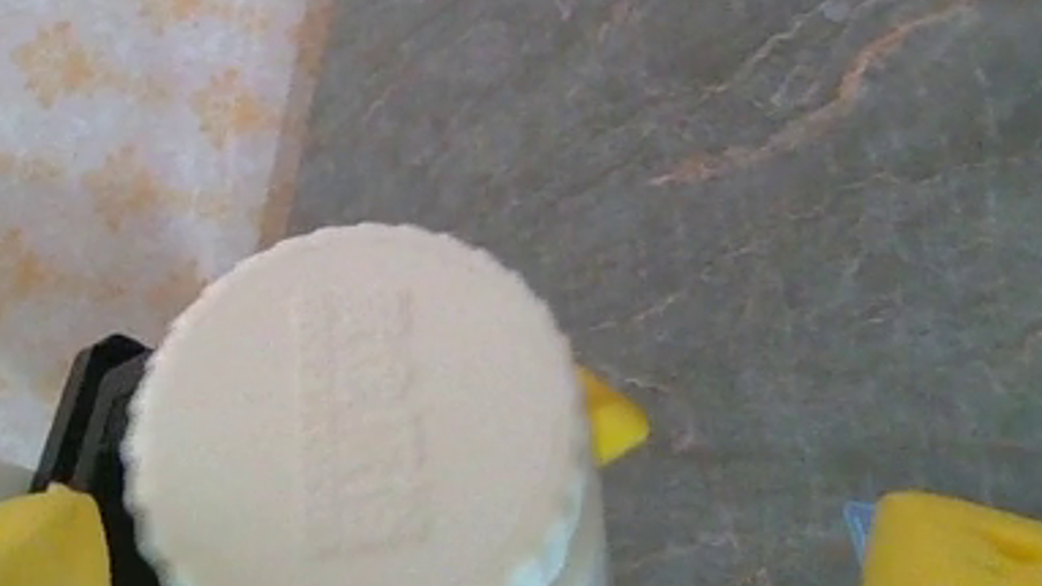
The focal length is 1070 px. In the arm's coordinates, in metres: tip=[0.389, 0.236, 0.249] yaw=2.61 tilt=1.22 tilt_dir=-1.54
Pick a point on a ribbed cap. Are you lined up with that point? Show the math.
Ribbed cap: pixel (358, 440)
Going straight down, the gripper lands at: (487, 544)
Error right in the picture: about -0.004 m
Error up in the picture: about 0.008 m
Picture right, in the arm's axes = (cos(yaw), sin(yaw)) = (cos(2.61), sin(2.61)) = (-0.862, 0.507)
Picture up, in the arm's axes = (-sin(yaw), cos(yaw)) = (-0.507, -0.862)
Move = error right * picture right + error up * picture up = -0.004 * (-0.862, 0.507) + 0.008 * (-0.507, -0.862) = (-0.001, -0.009) m
Target = tip + move = (0.389, 0.236) + (-0.001, -0.009) = (0.388, 0.227) m
Length of the move = sqrt((-0.001)^2 + (-0.009)^2) = 0.009 m
Lined up (within 0.02 m)? 0.009 < 0.02, so yes
